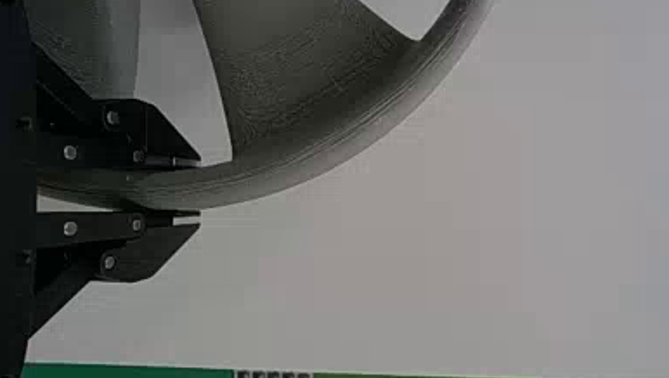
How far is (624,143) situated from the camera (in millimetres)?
287

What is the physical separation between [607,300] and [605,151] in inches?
4.83

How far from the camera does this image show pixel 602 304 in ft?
0.97

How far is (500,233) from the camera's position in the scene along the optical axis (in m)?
0.29

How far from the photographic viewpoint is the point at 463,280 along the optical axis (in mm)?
294

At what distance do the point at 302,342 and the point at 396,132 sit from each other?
18.1cm

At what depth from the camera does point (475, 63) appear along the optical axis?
28.2cm

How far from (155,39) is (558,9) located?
1.005 feet

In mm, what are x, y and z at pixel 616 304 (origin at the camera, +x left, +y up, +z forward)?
(-233, -95, 296)

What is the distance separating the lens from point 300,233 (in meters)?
0.29

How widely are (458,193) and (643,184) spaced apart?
0.15m

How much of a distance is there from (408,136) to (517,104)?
0.09m

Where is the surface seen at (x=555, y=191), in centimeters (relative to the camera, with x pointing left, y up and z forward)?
(-17.6, -0.2, 28.9)

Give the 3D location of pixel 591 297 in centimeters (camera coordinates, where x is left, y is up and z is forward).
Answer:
(-21.1, -8.9, 29.5)

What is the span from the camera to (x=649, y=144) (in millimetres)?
287

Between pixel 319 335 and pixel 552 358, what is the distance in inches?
7.58

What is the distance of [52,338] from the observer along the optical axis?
297mm

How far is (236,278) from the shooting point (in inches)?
11.59
